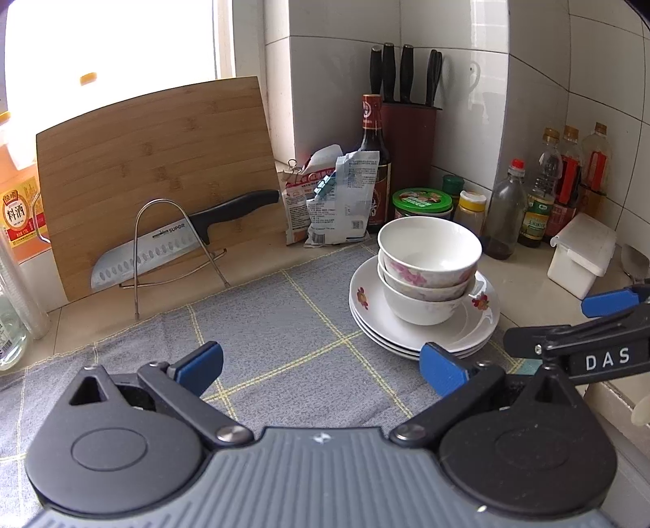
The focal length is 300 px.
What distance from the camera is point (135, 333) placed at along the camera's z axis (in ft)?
1.116

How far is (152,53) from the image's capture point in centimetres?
40.7

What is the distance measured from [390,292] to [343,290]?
0.389 ft

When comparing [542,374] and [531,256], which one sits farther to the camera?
[531,256]

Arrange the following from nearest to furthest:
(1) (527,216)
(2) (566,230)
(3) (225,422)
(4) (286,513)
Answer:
(4) (286,513)
(3) (225,422)
(2) (566,230)
(1) (527,216)

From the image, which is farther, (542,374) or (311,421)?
(311,421)

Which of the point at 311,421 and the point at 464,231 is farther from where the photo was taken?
the point at 464,231

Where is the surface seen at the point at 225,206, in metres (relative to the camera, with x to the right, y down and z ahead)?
(-0.128, -0.088, 0.381)

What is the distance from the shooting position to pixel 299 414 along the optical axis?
0.263 m

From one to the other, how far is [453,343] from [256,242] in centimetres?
36.0

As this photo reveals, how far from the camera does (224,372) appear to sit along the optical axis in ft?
0.993

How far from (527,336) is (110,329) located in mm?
464

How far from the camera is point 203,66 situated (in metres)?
0.481

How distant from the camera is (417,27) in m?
0.424

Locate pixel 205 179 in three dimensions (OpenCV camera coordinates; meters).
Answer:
(-0.160, -0.128, 0.380)

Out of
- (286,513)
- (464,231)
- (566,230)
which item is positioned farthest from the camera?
(566,230)

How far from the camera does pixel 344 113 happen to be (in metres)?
0.504

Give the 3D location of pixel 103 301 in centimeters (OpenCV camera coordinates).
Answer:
(-35.4, 4.7, 39.7)

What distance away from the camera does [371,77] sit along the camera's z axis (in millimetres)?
435

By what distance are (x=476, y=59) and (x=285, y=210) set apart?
16.40 inches

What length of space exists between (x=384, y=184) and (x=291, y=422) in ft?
1.270

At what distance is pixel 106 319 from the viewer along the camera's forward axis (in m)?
0.364

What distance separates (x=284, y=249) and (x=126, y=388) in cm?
42.4
